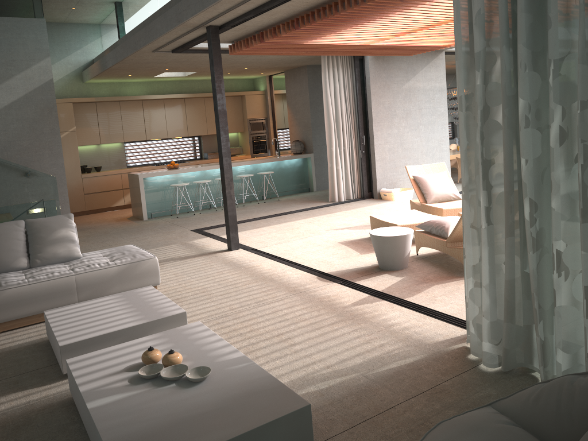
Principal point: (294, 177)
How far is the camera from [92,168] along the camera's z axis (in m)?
11.9

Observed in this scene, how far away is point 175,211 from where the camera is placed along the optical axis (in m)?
10.4

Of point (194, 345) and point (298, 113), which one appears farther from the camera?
point (298, 113)

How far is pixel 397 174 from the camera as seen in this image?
413 inches

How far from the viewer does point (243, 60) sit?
9983mm

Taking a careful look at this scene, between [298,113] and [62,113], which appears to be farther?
[298,113]

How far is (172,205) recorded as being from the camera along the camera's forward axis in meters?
10.3

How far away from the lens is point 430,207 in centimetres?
742

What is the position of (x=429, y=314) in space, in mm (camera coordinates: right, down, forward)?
(1091, 1101, 4078)

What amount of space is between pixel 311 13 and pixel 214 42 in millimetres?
1363

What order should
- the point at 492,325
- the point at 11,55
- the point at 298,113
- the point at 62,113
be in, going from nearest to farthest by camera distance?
the point at 492,325
the point at 11,55
the point at 62,113
the point at 298,113

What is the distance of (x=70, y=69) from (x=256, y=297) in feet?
29.3

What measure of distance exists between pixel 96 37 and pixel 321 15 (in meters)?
7.86

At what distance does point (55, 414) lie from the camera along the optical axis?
3039 millimetres

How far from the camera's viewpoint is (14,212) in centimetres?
565

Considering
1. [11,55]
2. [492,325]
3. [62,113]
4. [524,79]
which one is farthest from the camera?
[62,113]

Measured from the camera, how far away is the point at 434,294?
457 centimetres

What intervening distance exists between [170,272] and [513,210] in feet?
13.7

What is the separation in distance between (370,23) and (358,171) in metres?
4.51

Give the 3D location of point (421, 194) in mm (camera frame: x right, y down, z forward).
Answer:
(1967, 262, 7814)

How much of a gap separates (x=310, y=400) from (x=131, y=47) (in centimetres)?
672

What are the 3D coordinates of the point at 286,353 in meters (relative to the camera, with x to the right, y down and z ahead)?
(-0.05, 1.24, 3.60)
